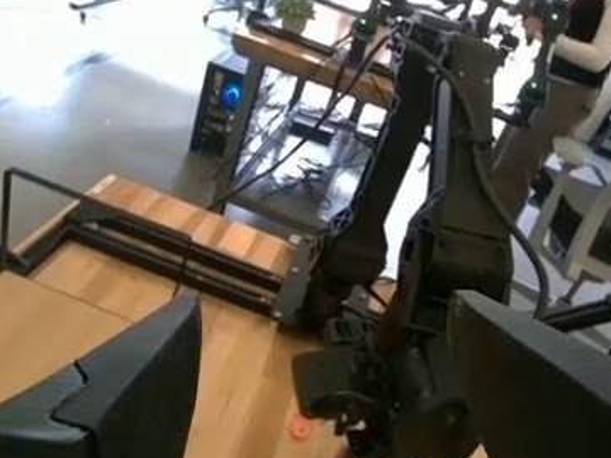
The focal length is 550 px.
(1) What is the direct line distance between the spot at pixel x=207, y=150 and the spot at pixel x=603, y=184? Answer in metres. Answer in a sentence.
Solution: The spot at pixel x=603, y=184 lies at a distance from the spot at pixel x=207, y=150 of about 1.85 m.
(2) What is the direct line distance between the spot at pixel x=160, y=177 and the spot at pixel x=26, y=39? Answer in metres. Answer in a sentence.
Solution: The spot at pixel x=26, y=39 lies at a distance from the spot at pixel x=160, y=177 of about 1.77 m.
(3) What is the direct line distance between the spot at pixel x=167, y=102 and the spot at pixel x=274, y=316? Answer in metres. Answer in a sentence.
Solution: The spot at pixel x=274, y=316 lies at a distance from the spot at pixel x=167, y=102 of about 2.86 m.
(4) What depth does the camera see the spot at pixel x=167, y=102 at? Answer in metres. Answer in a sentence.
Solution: Relative to the camera, the spot at pixel x=167, y=102 sits at a depth of 3.32 m.
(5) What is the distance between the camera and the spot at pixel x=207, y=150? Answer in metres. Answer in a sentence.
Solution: The camera is separated from the spot at pixel x=207, y=150 by 2.92 m.
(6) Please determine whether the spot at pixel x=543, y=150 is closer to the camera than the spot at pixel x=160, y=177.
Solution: Yes.
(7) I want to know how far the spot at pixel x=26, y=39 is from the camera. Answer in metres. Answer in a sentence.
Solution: In this image, the depth of the spot at pixel x=26, y=39 is roughly 3.50 m.
